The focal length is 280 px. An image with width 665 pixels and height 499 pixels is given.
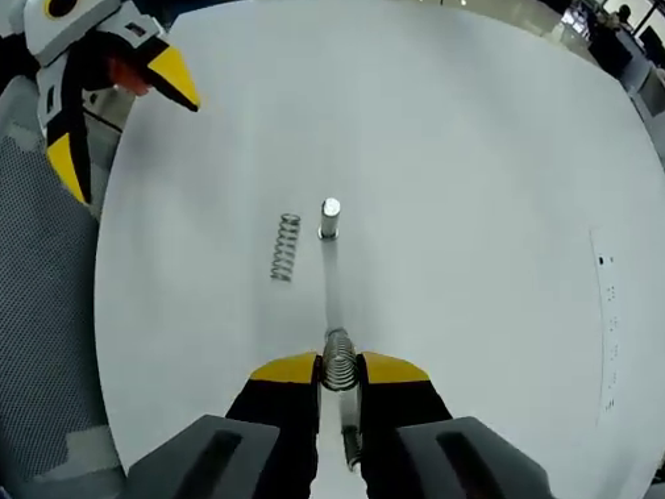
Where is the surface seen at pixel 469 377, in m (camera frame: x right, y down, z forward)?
(0.116, 0.110, 0.199)

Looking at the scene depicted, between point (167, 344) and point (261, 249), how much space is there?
115 millimetres

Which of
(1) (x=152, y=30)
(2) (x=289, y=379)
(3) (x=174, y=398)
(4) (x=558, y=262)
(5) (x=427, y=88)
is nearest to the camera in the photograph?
(2) (x=289, y=379)

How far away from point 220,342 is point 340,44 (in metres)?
0.36

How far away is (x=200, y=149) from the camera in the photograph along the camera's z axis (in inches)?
9.34

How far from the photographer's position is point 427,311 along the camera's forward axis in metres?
0.21

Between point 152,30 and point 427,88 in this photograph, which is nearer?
point 152,30

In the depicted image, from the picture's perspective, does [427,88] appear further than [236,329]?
Yes

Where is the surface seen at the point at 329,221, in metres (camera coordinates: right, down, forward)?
(-0.002, -0.018, 0.178)

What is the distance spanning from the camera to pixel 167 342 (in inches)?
7.64

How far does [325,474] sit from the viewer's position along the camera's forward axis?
0.17 metres

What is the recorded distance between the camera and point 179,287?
20.6 cm

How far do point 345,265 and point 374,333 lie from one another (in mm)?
58

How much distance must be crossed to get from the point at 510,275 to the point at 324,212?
0.18m

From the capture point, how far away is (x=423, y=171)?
9.54 inches

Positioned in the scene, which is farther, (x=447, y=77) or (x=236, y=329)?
(x=447, y=77)

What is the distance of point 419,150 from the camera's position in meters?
0.25

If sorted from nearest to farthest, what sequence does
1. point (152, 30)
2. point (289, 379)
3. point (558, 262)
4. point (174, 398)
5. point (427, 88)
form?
1. point (289, 379)
2. point (152, 30)
3. point (174, 398)
4. point (558, 262)
5. point (427, 88)

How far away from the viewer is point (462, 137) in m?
0.26

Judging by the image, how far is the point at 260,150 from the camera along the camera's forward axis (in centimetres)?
24.0

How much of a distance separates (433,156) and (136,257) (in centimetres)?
29.7

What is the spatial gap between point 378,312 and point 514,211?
17.4cm

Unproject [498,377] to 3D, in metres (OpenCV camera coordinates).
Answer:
(0.148, 0.116, 0.199)
